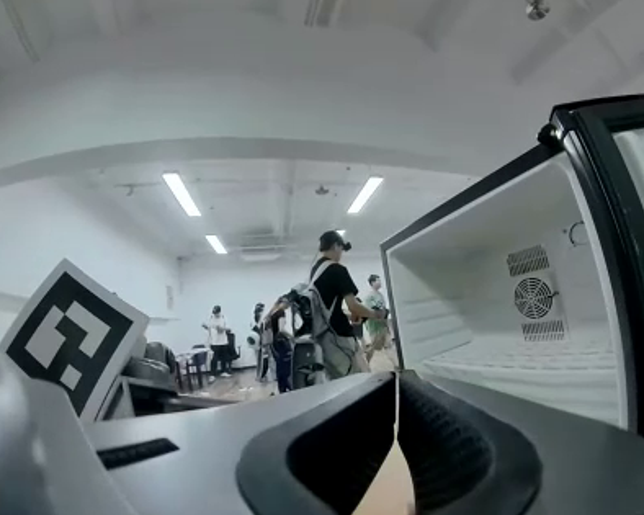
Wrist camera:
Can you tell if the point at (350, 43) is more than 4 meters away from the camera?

nope

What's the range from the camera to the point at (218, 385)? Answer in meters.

Around 4.23 meters.

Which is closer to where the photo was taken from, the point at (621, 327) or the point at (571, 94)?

The point at (621, 327) is closer.

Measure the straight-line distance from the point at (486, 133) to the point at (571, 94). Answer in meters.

Close to 1.99 meters.

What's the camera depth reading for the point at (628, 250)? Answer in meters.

About 0.08 meters from the camera.

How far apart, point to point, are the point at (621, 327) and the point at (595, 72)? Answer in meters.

Around 4.07 meters.

